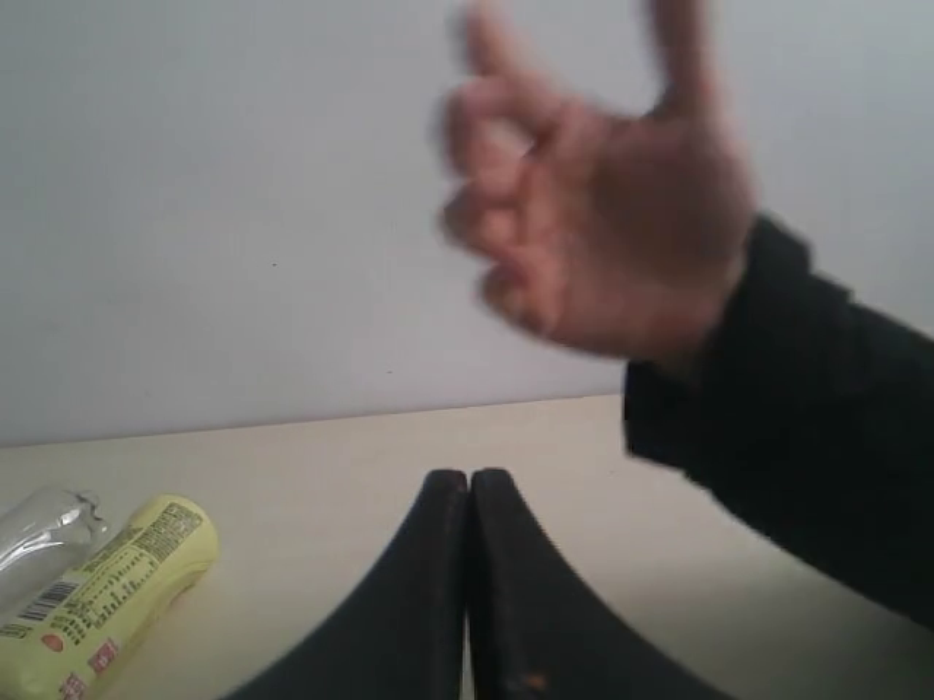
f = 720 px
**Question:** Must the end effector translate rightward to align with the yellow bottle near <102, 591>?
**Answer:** no

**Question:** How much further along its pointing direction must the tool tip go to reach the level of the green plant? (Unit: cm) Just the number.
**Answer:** no green plant in view

